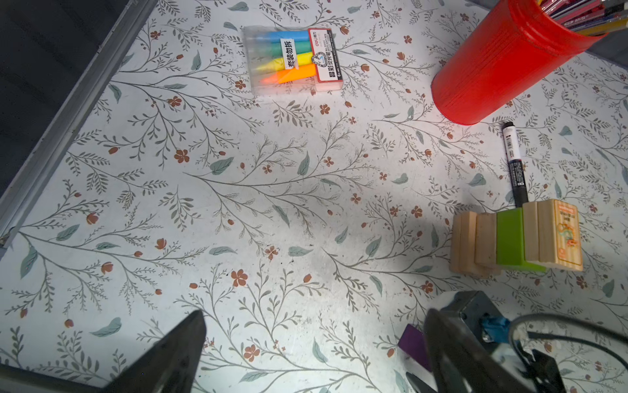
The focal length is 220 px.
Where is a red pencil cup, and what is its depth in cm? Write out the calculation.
Pixel: (517, 45)
Edge pixels: (484, 18), (530, 86)
Size in the image = sqrt((530 - 484)**2 + (86 - 18)**2) = 82 px
Real size ~ 10.1 cm
Depth = focal length * real size / size in the image = 220 * 10.1 / 82 = 27.1 cm
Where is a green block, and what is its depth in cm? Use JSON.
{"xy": [511, 255], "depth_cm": 24.5}
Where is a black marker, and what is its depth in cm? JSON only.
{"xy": [515, 165], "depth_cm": 35.3}
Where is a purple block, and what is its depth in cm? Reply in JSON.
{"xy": [413, 346], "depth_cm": 26.8}
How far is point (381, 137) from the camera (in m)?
0.34
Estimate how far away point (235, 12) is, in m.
0.35
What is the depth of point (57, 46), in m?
0.30
